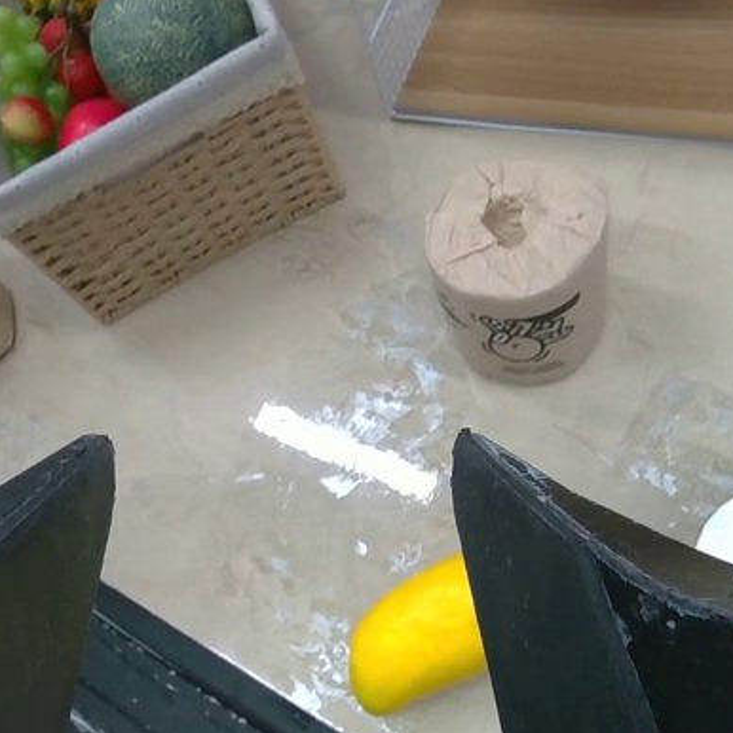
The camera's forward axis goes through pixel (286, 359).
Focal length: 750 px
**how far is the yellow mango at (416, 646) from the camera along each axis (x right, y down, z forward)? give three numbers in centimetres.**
7.3, 16.1, 41.7

